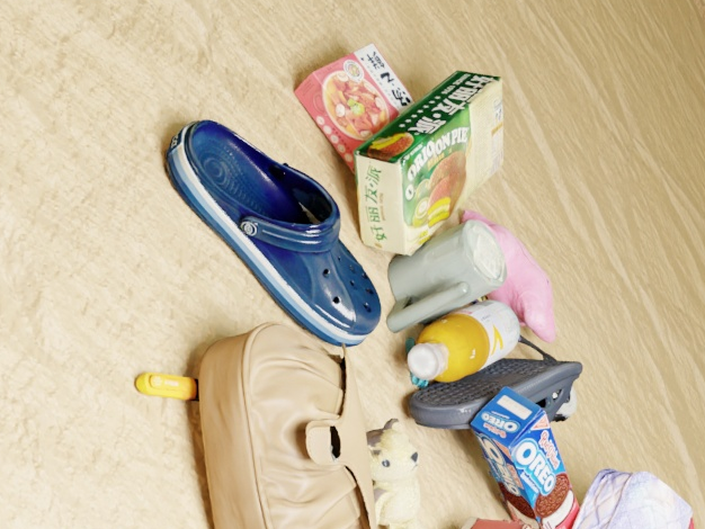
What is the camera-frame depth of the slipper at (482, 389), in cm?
111.8
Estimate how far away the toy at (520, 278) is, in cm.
125.8
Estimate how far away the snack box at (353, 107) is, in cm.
113.3
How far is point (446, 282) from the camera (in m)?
1.061
